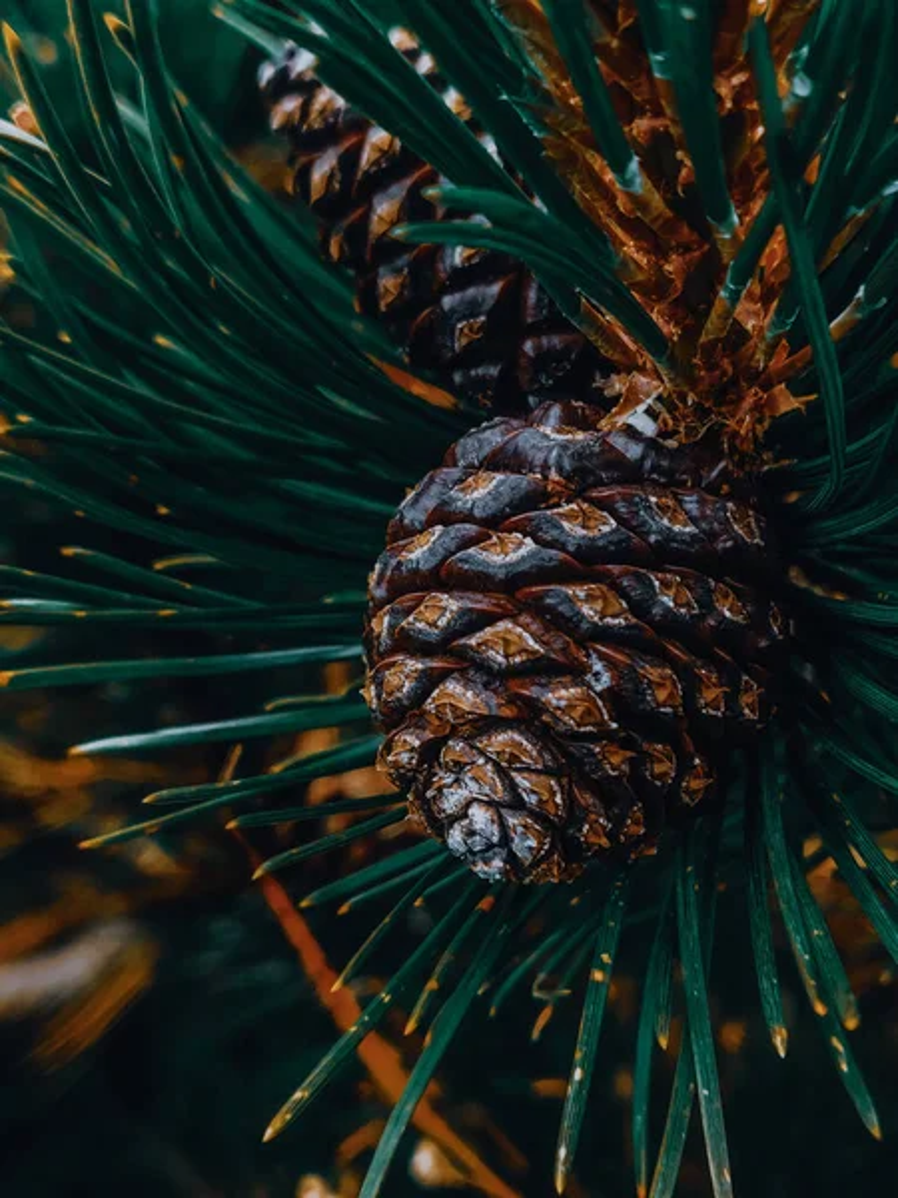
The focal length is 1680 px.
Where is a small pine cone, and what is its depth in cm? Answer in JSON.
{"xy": [569, 639], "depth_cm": 17.1}
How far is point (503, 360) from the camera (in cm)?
20.0
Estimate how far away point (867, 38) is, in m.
0.138
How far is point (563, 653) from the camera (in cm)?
17.0
